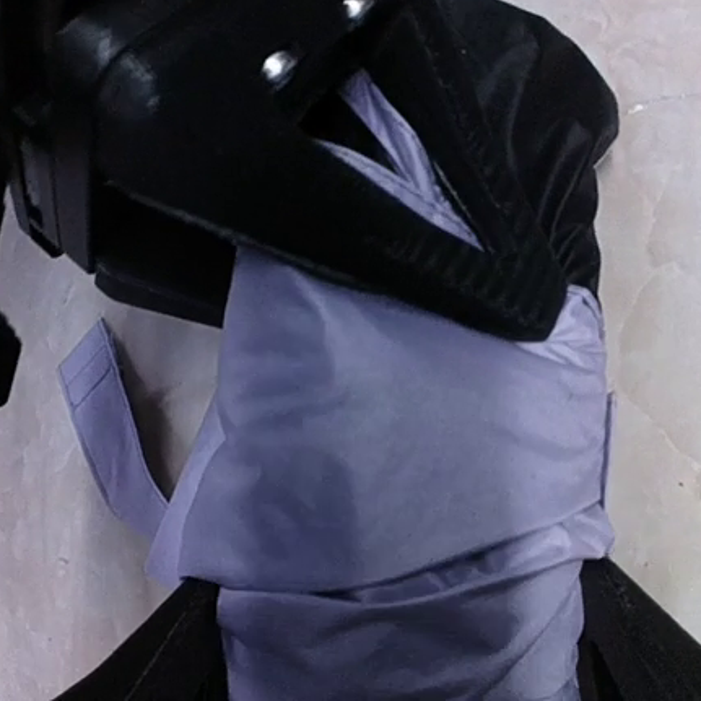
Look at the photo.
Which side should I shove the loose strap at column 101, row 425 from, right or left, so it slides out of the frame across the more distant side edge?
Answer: left
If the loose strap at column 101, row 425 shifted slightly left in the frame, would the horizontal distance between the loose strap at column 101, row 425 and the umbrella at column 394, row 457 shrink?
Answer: no
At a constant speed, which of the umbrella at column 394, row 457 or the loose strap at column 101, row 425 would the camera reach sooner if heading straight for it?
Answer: the umbrella
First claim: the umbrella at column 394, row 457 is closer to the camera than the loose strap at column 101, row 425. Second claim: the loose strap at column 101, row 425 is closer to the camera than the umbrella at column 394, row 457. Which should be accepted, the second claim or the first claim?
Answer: the first claim
